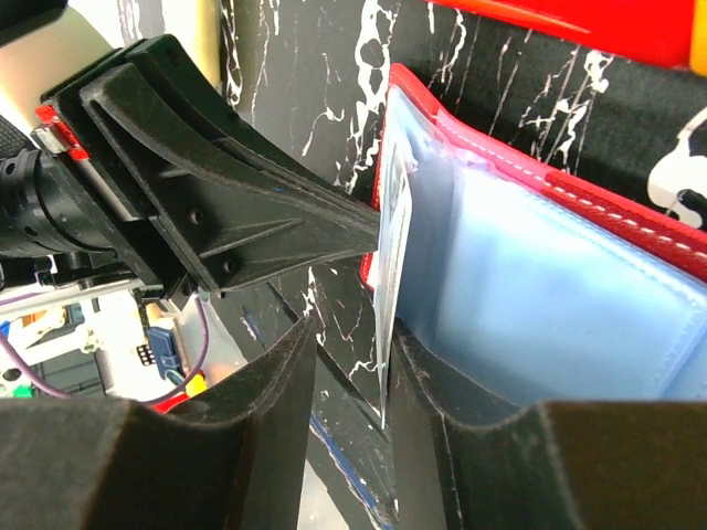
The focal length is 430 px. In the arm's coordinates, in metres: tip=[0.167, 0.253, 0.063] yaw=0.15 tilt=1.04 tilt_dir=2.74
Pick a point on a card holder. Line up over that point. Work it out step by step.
Card holder: pixel (548, 286)
Spot straight below the gripper: (453, 291)
Gap right in the image ≈ 0.053 m
Gap up in the image ≈ 0.028 m
Image right, in the arm's axes = (cos(yaw), sin(yaw)) = (cos(0.15), sin(0.15)) = (0.989, 0.149)
Image up, in the arm's axes = (-sin(yaw), cos(yaw)) = (-0.149, 0.989)
Move = gap right × image right + gap up × image up = 0.053 × (0.989, 0.149) + 0.028 × (-0.149, 0.989) = (0.048, 0.036) m
New position = tip + move = (0.167, 0.253) + (0.048, 0.036) = (0.215, 0.289) m
Length of the move = √(0.048² + 0.036²) = 0.060 m
Lined up before the move (within 0.02 m)? 0.060 ≥ 0.02, so no
